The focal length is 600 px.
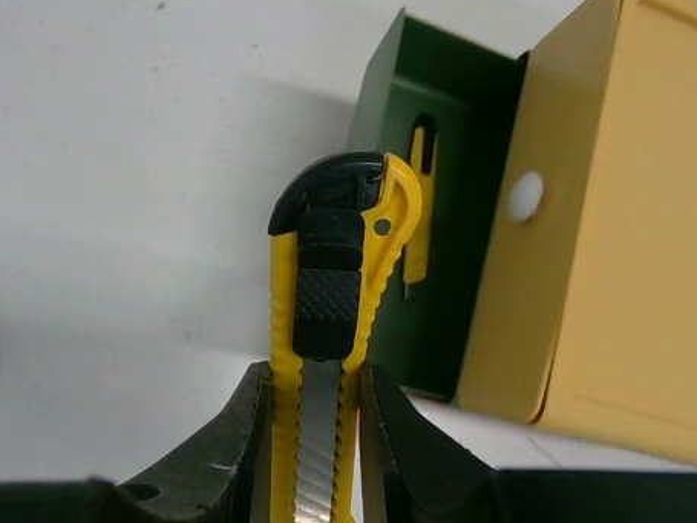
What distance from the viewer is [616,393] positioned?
0.229 meters

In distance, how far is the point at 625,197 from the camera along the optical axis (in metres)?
0.242

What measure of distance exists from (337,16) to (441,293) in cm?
23.6

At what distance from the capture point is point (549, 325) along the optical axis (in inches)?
9.09

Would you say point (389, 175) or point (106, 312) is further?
point (106, 312)

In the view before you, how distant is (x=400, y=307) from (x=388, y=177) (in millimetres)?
231

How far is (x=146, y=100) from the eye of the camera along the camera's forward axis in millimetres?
413

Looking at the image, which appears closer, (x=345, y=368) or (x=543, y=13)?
(x=345, y=368)

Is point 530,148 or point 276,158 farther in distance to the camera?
point 276,158

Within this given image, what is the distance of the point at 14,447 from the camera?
14.30 inches

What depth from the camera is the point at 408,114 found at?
0.366 metres

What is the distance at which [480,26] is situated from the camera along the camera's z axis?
1.599 feet

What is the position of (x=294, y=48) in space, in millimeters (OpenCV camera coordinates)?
(-40, -156, 446)

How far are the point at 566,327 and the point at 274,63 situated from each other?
303 mm

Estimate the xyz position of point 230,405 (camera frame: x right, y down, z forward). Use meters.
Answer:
(-0.022, 0.027, 0.112)

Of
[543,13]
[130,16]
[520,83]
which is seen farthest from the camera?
[543,13]

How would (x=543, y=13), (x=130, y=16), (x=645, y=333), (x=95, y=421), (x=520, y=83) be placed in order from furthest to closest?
(x=543, y=13) → (x=130, y=16) → (x=95, y=421) → (x=520, y=83) → (x=645, y=333)

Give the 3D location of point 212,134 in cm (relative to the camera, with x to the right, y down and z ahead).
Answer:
(-9.6, -8.9, 42.1)

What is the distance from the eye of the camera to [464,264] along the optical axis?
359 mm

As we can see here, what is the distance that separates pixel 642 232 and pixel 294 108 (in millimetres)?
270

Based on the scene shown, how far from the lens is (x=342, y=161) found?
12.4cm

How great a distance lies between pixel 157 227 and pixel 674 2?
314mm

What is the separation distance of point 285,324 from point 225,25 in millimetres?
363
